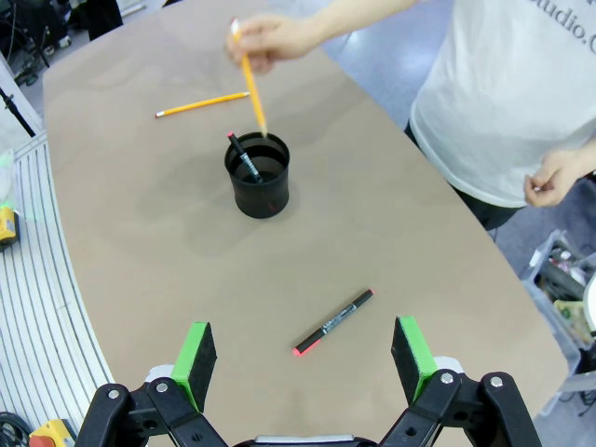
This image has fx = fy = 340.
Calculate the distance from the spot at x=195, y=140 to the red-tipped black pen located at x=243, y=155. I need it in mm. 180 millimetres
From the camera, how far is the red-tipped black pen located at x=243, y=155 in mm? 414 millimetres
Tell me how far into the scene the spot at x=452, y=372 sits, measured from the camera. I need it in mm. 92 millimetres
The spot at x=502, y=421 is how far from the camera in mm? 69 millimetres
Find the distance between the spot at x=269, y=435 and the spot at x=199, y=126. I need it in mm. 501 millimetres
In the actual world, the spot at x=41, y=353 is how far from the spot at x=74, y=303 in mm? 140 millimetres
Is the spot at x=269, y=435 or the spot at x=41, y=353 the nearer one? the spot at x=269, y=435
